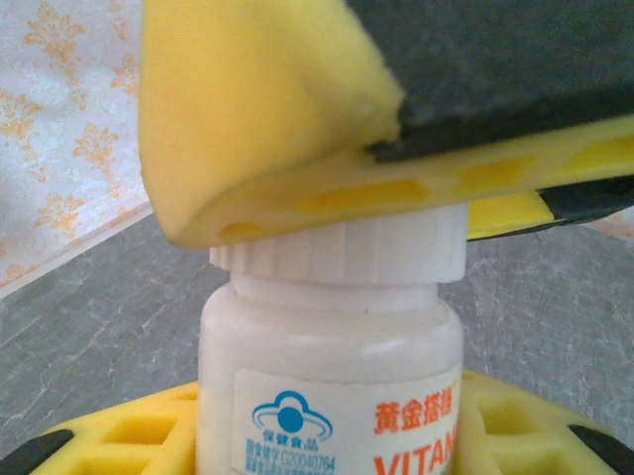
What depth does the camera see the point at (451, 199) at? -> 4.7cm
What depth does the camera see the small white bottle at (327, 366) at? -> 5.4cm
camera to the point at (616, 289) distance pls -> 44.6cm
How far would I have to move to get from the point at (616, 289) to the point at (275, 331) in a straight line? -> 53.1cm
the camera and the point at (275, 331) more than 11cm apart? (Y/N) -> N
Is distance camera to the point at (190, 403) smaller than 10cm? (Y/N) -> Y
